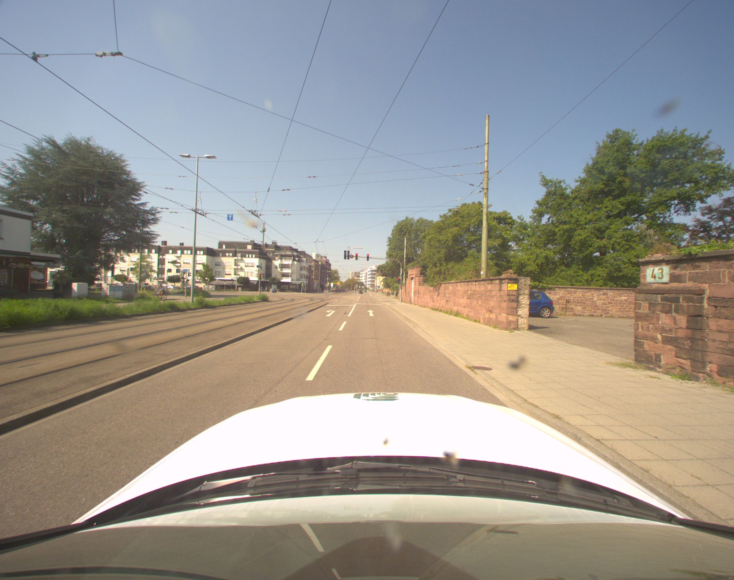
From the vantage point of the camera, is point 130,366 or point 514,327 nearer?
point 130,366

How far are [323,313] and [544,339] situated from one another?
44.1 feet

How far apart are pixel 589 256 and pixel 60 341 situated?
34653mm

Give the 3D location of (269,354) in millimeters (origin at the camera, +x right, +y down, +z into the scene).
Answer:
(-2466, 1566, 6621)

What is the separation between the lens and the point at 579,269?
25.7m

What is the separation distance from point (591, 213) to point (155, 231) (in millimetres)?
53835

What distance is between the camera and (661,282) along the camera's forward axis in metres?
4.97

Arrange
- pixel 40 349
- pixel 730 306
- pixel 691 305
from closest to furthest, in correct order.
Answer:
pixel 730 306
pixel 691 305
pixel 40 349

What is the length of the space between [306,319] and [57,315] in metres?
9.13

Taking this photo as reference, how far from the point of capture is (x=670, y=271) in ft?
15.9

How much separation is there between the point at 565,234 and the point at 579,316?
469 inches

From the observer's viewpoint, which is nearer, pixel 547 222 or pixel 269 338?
pixel 269 338

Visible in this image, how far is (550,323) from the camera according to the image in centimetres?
1269

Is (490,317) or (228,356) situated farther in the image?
(490,317)

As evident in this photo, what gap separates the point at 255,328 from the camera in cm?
1052

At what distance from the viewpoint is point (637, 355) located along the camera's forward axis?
17.4ft

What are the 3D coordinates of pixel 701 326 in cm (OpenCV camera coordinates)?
(526, 60, 439)

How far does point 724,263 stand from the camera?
4.14m

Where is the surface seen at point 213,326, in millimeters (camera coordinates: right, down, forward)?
(-6161, 1456, 10692)

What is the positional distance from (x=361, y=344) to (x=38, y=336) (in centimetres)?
919

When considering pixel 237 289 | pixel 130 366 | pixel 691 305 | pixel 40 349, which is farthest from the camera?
pixel 237 289

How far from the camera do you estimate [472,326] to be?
10.8 meters

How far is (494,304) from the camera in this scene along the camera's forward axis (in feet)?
35.4
